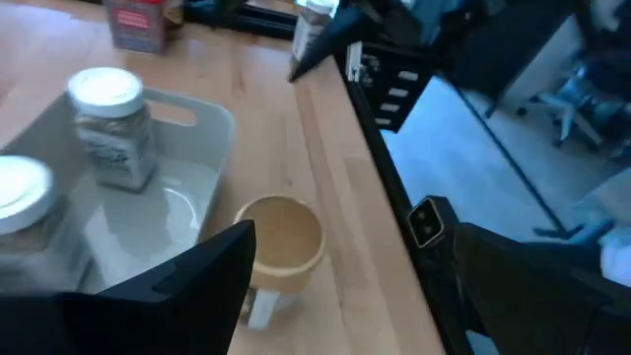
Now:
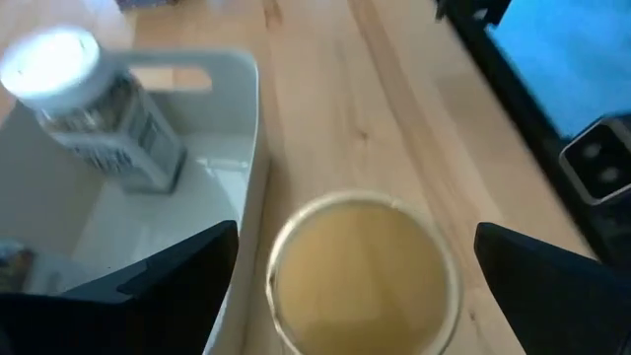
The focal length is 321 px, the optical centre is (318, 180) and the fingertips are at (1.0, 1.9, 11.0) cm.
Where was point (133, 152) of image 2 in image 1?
[132, 154]
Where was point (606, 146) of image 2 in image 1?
[428, 214]
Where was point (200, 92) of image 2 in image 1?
[185, 128]
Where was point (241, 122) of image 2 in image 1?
[206, 156]
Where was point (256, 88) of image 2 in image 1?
[229, 135]
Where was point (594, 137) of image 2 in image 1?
[423, 207]
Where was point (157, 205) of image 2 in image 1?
[125, 199]
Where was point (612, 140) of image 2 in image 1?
[431, 210]
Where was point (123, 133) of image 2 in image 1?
[132, 140]
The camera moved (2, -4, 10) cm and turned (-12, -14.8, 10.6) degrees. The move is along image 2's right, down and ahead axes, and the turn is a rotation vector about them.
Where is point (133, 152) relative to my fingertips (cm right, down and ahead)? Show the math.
Same point in image 1: (132, 154)
Lens distortion: small
Corrected for the turn = (132, 154) rotated by (12, 14.8, -10.6) degrees = (219, 116)
Shift in x = 219 − 133 = 86 px
Pixels from centre = 219 − 318 = -99 px
Depth = (focal length × move right − pixels from centre × move ahead) / shift = (321 × 2 − (-99) × 10) / 86 = (642 − (-990)) / 86 = 1632 / 86 = 19.0 cm
Right of the camera ≈ -11.1 cm
Down from the camera ≈ -1.7 cm
From the fingertips = (right, down, depth) − fingertips = (-11.1, -1.7, 19.0) − (1.0, 1.9, 11.0) = (-12.1, -3.6, 8.0) cm
Between the fingers? no
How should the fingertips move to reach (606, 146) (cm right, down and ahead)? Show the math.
Same point in image 1: (428, 214)
Lens distortion: small
Corrected for the turn = (428, 214) rotated by (12, 14.8, -10.6) degrees = (532, 114)
Shift in x = 532 − 606 = -74 px
Pixels from centre = 532 − 318 = 214 px
Depth = (focal length × move right − pixels from centre × move ahead) / shift = (321 × 2 − 214 × 10) / (-74) = (642 − 2140) / (-74) = -1498 / (-74) = 20.2 cm
Right of the camera ≈ 18.4 cm
Down from the camera ≈ -2.2 cm
From the fingertips = (right, down, depth) − fingertips = (18.4, -2.2, 20.2) − (1.0, 1.9, 11.0) = (17.4, -4.1, 9.2) cm
Between the fingers? no
